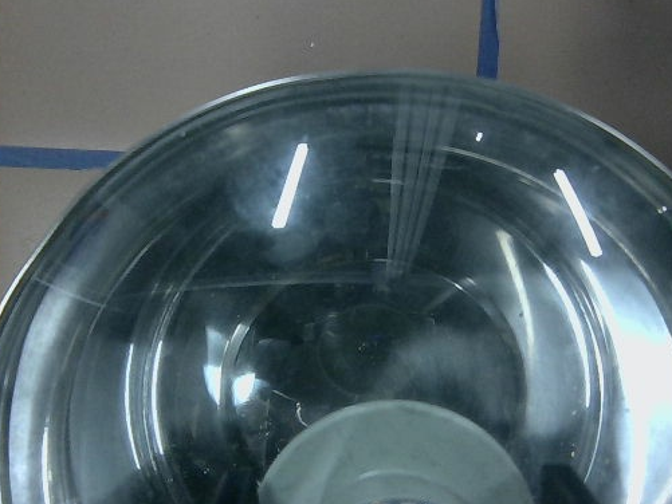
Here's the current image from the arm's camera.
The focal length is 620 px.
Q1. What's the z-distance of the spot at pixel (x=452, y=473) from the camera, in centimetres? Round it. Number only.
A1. 14

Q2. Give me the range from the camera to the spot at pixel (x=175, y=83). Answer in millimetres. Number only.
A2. 302

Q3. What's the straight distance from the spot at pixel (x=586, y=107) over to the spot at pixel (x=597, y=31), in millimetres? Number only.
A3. 36

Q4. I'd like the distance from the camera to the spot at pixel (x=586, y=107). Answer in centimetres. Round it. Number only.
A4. 30

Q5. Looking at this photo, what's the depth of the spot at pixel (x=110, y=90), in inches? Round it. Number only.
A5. 12

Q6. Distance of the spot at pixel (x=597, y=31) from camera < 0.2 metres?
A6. No.

